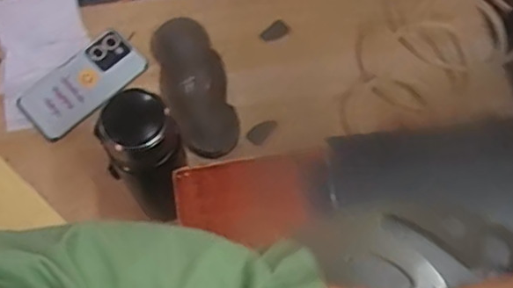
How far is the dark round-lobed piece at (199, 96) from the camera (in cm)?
73.7
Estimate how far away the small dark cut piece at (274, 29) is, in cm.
77.8
